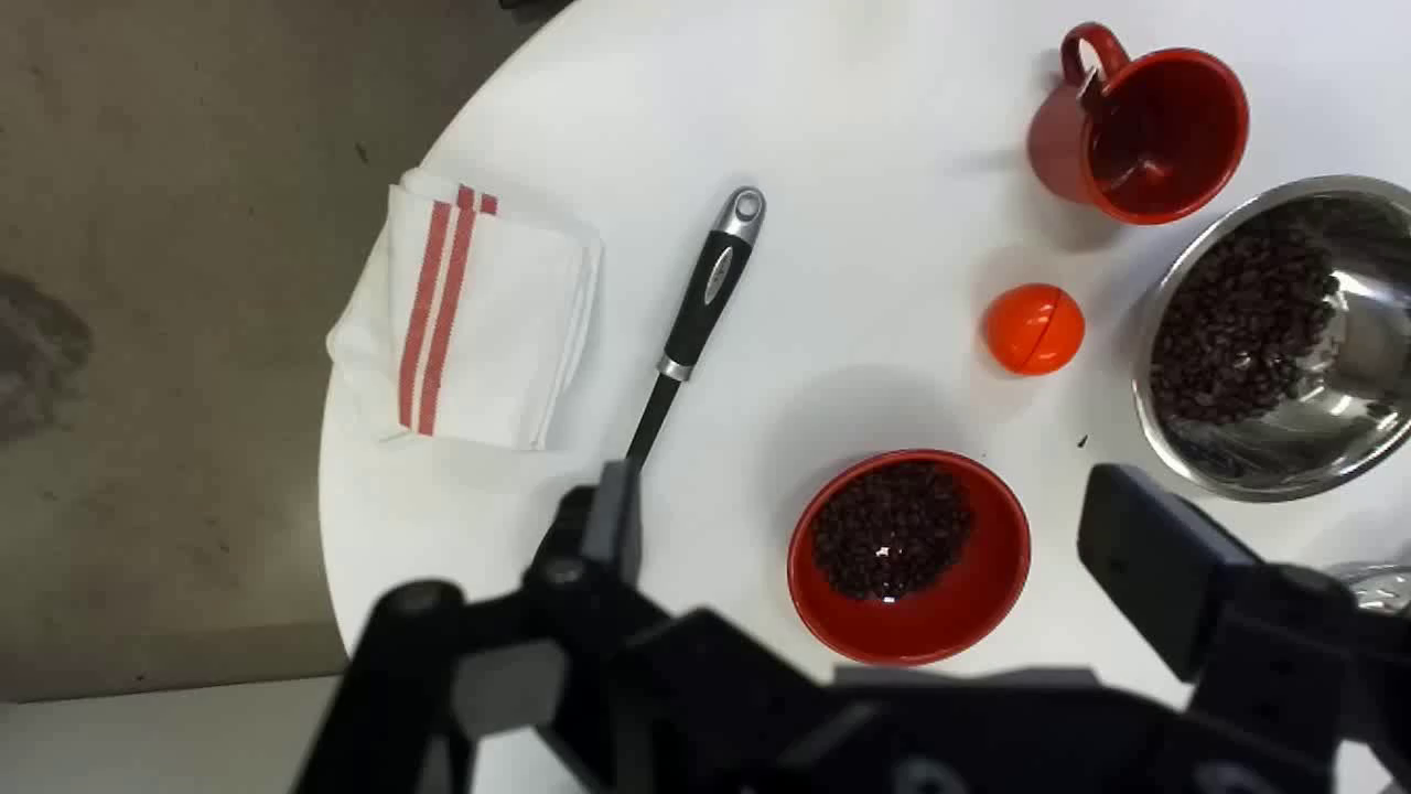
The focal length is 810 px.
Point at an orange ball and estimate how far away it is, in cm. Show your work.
Pixel: (1033, 329)
Opposite edges: (1033, 283), (1033, 376)
Apparent size = 376 - 283 = 93 px
Physical size: about 5.8 cm
Distance = focal length * physical size / apparent size = 810 * 5.8 / 93 = 50.5 cm
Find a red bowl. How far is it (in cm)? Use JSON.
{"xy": [982, 597], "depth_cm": 58.1}
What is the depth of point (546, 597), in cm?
11.0
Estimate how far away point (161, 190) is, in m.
1.312
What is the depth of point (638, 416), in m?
0.560
